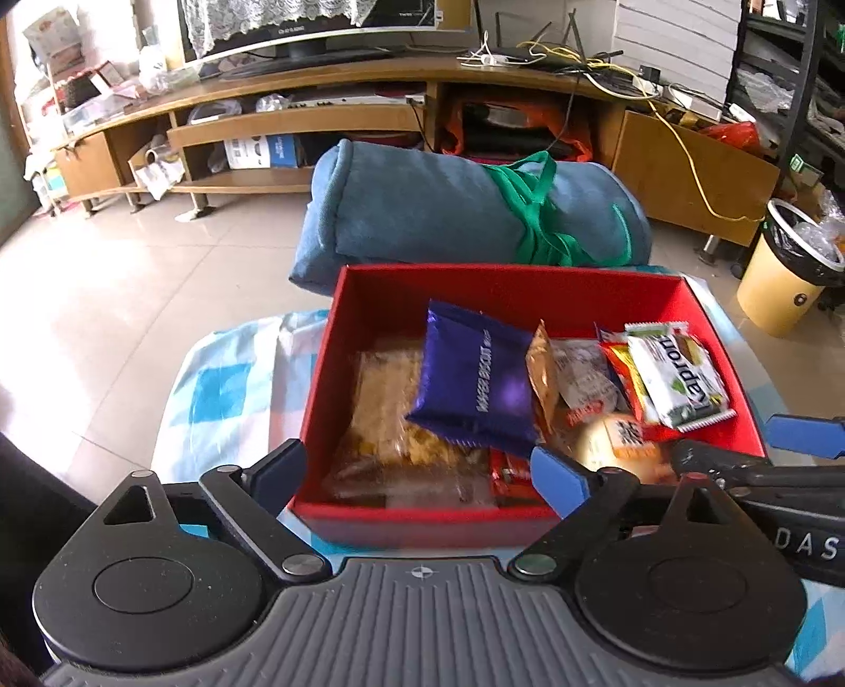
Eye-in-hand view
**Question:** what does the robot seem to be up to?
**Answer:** it looks like it's picking up or sorting packaged snacks in a red box.

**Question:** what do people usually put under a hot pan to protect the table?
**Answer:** a trivet or heatproof mat

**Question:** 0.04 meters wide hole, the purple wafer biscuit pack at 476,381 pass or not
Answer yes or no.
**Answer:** no

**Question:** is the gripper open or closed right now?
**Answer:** the gripper is open.

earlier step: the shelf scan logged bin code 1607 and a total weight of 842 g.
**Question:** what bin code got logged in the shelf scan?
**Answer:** bin code 1607

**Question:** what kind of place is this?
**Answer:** a cluttered living room

